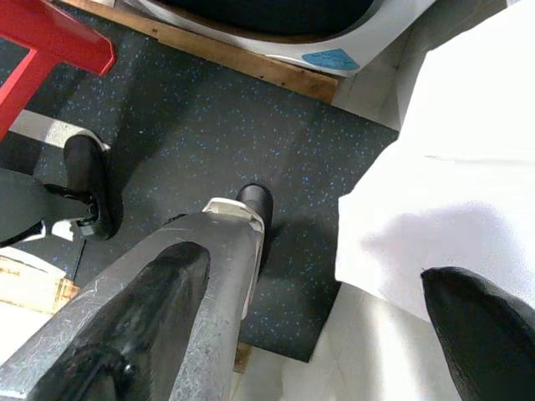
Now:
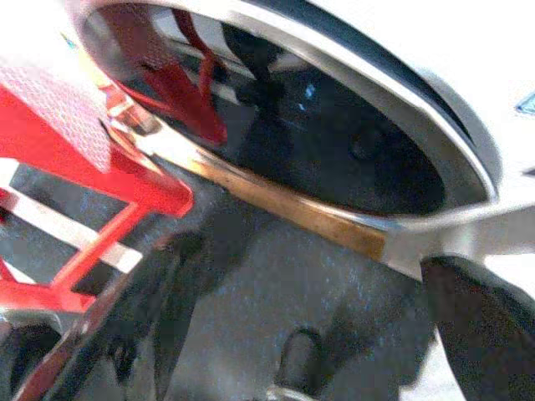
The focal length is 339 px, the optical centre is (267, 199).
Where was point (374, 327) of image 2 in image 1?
[326, 173]
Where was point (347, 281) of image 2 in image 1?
[296, 129]
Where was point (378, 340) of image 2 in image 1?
[329, 184]
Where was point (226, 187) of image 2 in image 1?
[154, 36]
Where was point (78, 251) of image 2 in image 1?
out of view
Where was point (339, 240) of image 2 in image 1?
[287, 86]
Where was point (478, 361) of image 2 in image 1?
on the gripper
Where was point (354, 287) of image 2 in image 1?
[304, 135]
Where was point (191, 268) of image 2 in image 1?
on the gripper
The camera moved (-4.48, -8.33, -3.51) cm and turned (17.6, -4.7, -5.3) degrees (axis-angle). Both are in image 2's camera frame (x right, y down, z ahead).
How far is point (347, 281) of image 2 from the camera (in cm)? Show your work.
Match in image 1: (296, 129)
Lens distortion: small
Corrected for the turn = (296, 129) rotated by (-17.6, 4.7, 5.3) degrees = (325, 238)
Disparity in y = 238 - 281 = -43 px
Pixels from centre = 238 - 199 = 39 px
Depth = (focal length · move down - pixels from centre · move ahead) / disparity = (339 · (-8.33) - 39 · (-3.51)) / (-43) = (-2823.87 - (-136.89)) / (-43) = -2686.98 / (-43) = 62.5 cm
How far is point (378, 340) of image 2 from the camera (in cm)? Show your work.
Match in image 1: (329, 184)
Lens distortion: small
Corrected for the turn = (329, 184) rotated by (-17.6, 4.7, 5.3) degrees = (358, 299)
Disparity in y = 299 - 340 = -41 px
Pixels from centre = 299 - 199 = 100 px
Depth = (focal length · move down - pixels from centre · move ahead) / disparity = (339 · (-8.33) - 100 · (-3.51)) / (-41) = (-2823.87 - (-351)) / (-41) = -2472.87 / (-41) = 60.3 cm
